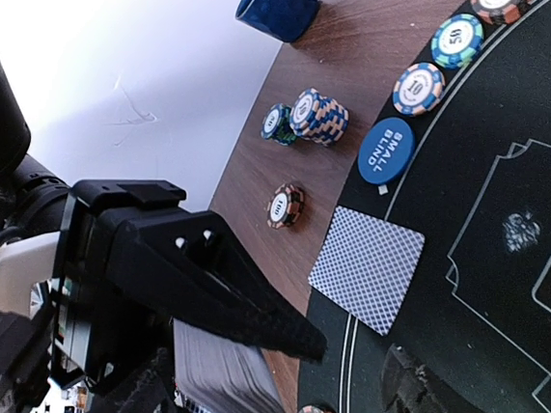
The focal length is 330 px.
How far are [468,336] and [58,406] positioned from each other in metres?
3.719

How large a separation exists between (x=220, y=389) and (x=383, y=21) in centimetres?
30.3

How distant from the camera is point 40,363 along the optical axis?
0.068 m

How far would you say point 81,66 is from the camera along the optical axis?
425 mm

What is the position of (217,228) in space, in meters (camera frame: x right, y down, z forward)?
(-0.024, 0.009, 0.135)

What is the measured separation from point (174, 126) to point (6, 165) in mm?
418

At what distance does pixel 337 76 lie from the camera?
0.298 meters

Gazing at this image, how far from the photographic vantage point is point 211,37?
468mm

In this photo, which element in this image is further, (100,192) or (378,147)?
(378,147)

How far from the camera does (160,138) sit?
0.518 m

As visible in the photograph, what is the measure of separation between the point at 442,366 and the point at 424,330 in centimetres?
2.2

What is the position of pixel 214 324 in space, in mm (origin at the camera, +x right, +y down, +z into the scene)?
(-19, 37, 97)

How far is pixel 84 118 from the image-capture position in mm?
464

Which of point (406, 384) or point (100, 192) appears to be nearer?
point (406, 384)

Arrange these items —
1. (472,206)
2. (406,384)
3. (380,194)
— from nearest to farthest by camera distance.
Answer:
1. (406,384)
2. (472,206)
3. (380,194)

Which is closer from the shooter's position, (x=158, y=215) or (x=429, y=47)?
(x=158, y=215)

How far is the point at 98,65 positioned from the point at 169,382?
1.671 ft

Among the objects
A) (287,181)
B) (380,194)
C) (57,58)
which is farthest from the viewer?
(57,58)

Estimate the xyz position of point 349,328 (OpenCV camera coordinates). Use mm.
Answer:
(47, 78, 196)

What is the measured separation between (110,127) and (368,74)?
1.378 ft

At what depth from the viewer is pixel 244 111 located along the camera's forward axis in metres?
0.535

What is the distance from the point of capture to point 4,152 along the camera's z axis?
0.111 m

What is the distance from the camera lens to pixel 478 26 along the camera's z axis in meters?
0.154
